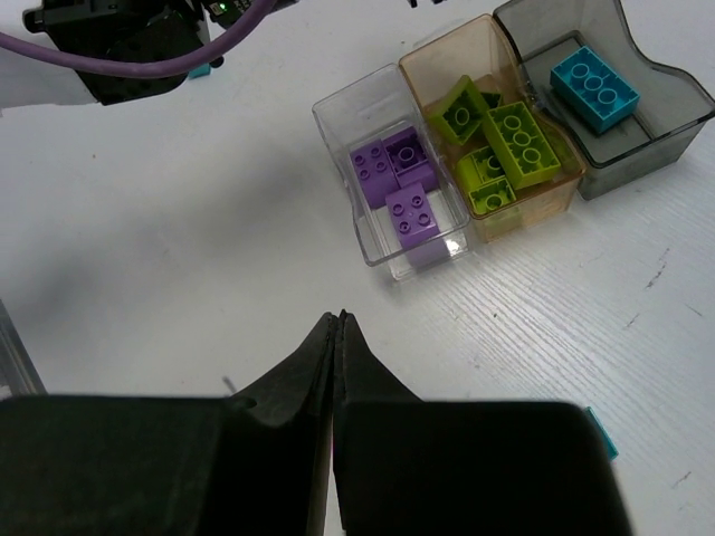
For someone being photographed and looking back at this camera, is the studs-up teal brick near x=601, y=97 on their left or right? Left.
Which would a vertical shutter slit moving right-to-left across the frame expose last, the studs-up teal brick near x=601, y=97 or the purple brick near x=371, y=162? The purple brick.
